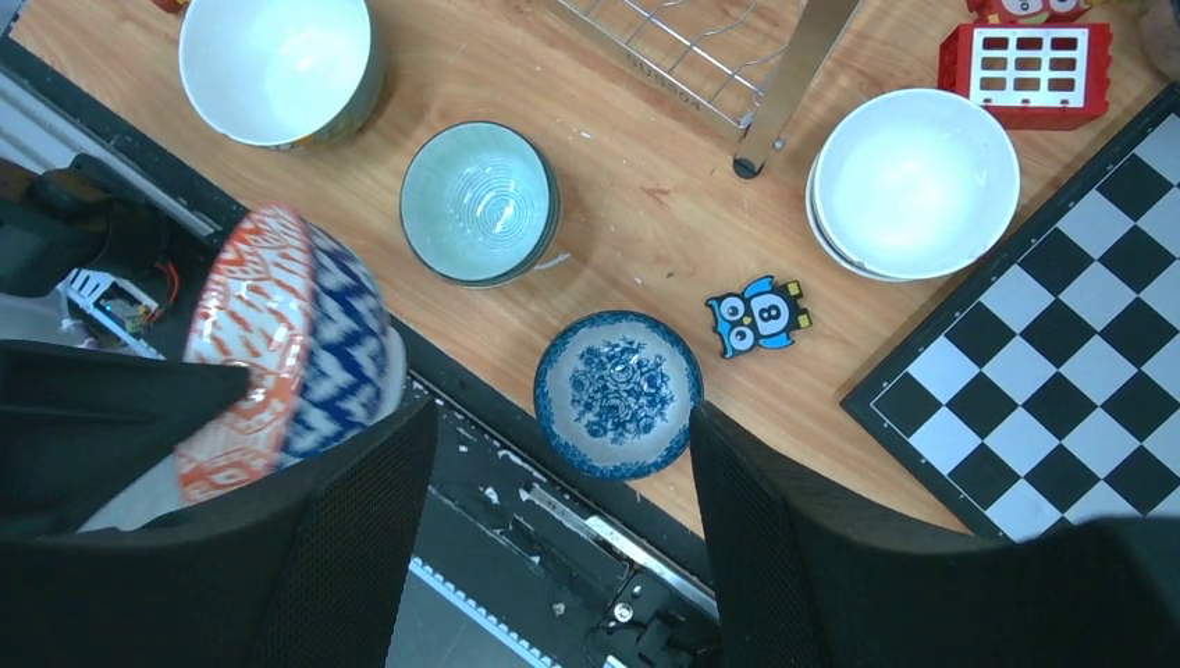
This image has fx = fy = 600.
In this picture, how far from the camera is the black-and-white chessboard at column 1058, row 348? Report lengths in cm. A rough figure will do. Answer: 41 centimeters
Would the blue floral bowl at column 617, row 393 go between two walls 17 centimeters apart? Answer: Yes
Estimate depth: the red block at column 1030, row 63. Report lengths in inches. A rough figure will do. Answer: 16 inches
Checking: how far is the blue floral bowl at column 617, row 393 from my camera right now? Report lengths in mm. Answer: 465 millimeters
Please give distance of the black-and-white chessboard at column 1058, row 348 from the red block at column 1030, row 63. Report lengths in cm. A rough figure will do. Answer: 20 centimeters
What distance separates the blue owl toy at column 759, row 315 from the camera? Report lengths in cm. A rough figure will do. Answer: 44 centimeters
